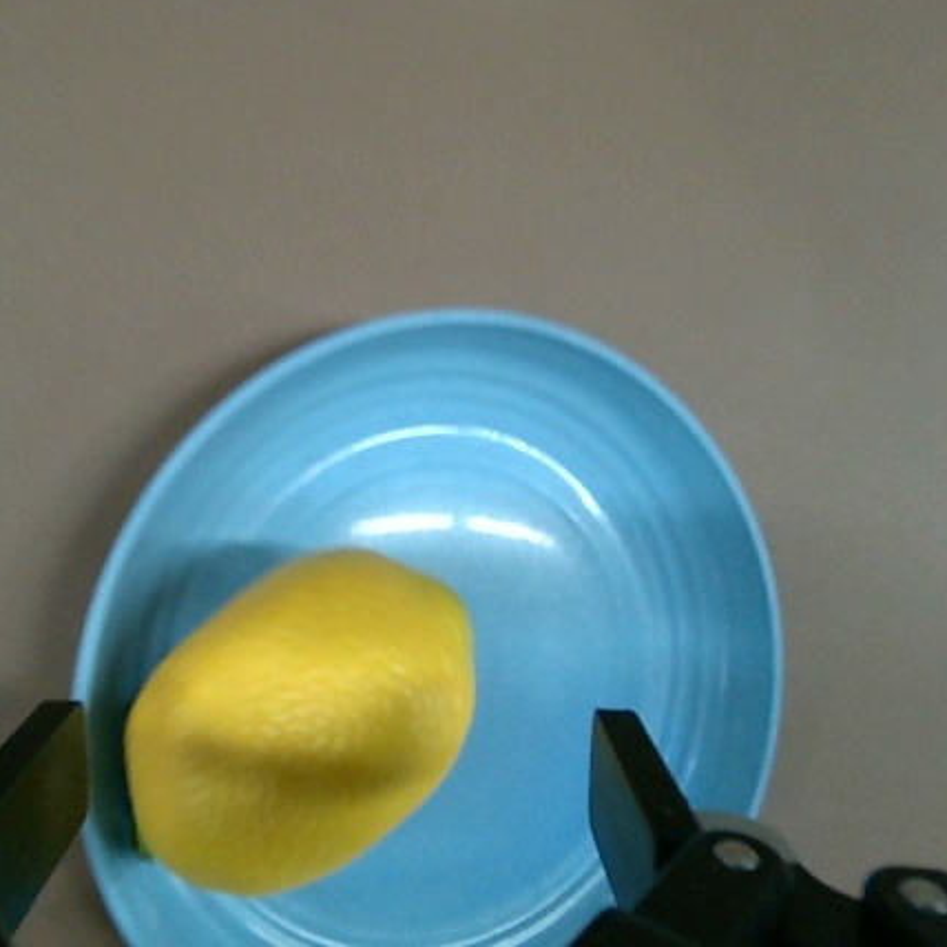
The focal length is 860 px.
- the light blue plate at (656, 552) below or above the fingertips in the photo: above
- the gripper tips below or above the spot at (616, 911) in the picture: above
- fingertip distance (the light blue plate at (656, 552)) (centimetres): 13.0
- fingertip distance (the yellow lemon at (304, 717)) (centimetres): 1.0
